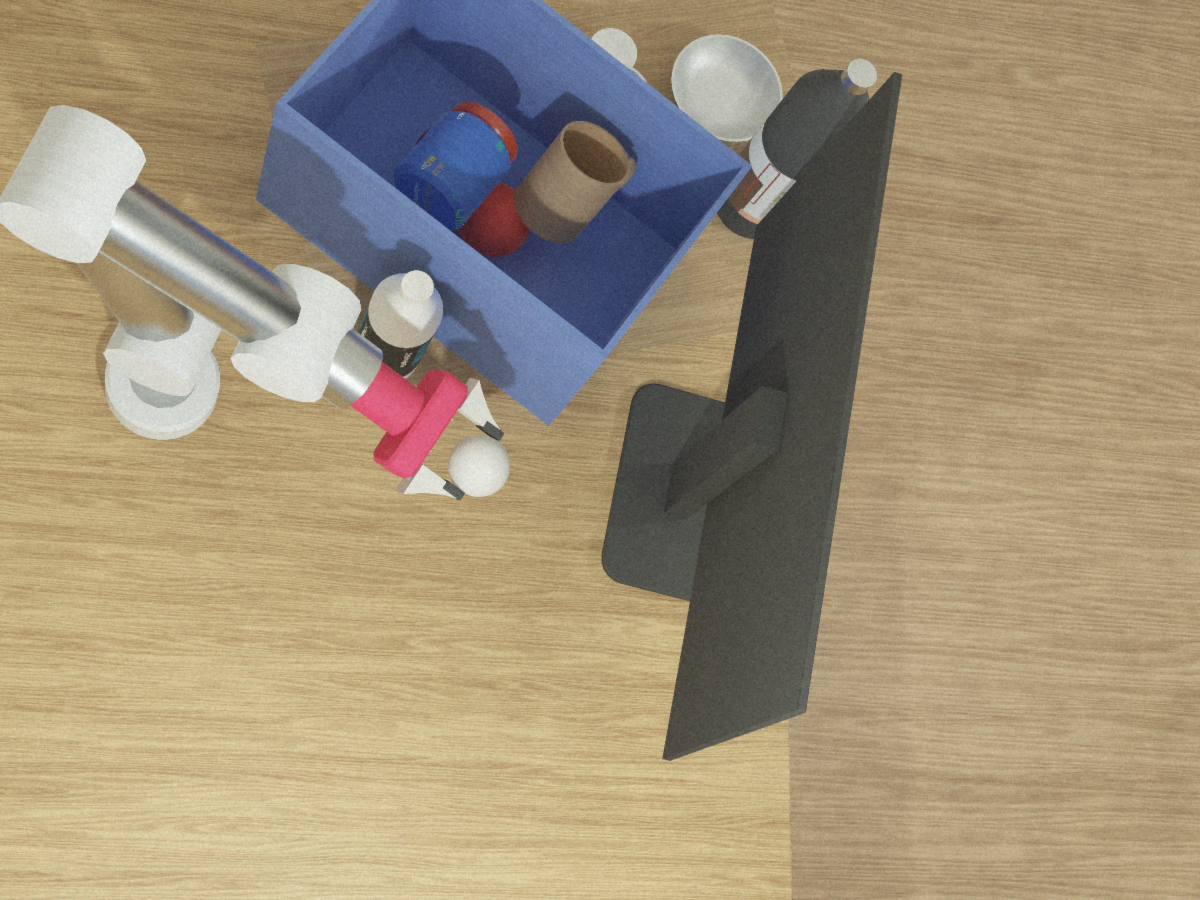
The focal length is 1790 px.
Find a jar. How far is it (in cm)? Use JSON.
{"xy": [457, 163], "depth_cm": 174.0}
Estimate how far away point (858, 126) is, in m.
1.634
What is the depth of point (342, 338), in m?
1.536
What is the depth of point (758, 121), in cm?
200.6
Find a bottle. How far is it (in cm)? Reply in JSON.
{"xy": [403, 319], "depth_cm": 168.1}
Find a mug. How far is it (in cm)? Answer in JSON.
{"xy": [565, 189], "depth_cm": 177.0}
